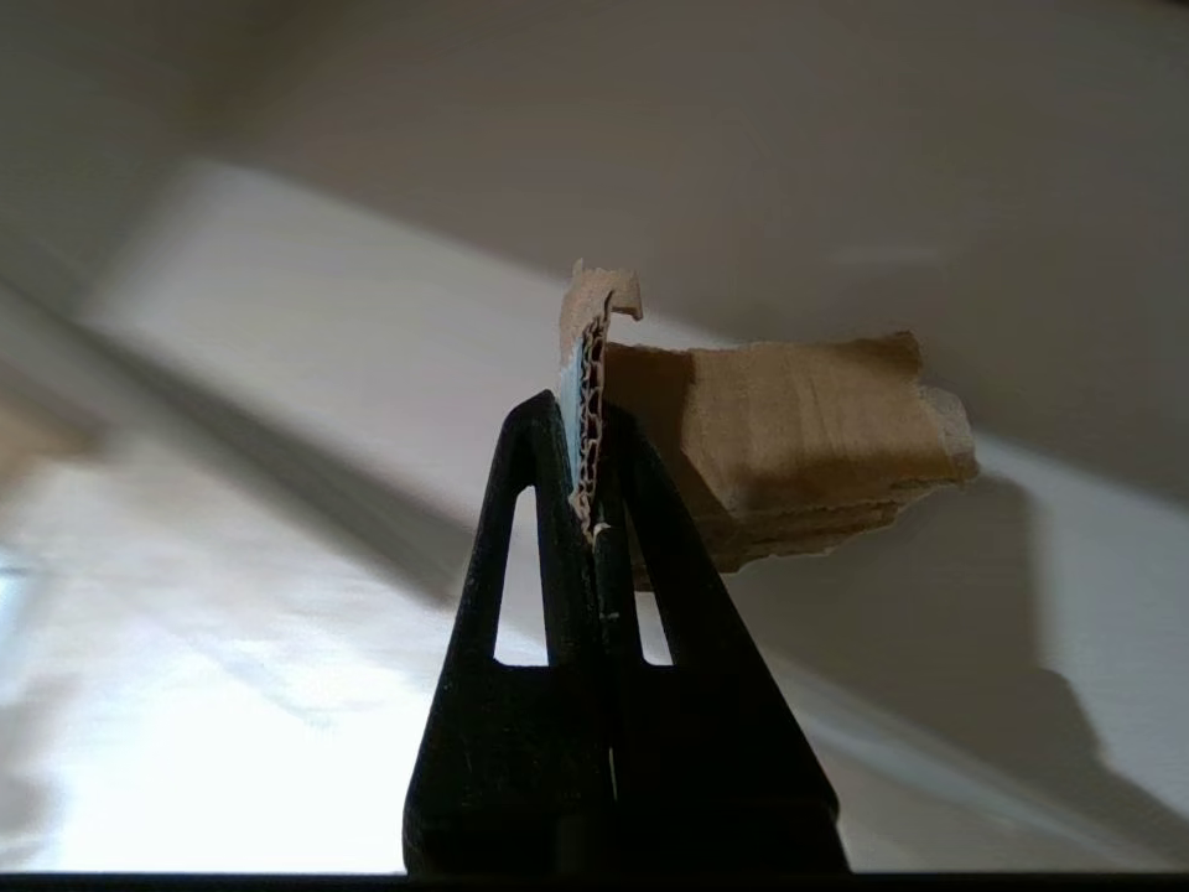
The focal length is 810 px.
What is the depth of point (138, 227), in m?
0.259
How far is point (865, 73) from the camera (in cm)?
22.2
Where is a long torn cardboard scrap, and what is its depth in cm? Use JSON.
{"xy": [801, 431], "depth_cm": 13.5}
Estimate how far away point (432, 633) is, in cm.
65.7
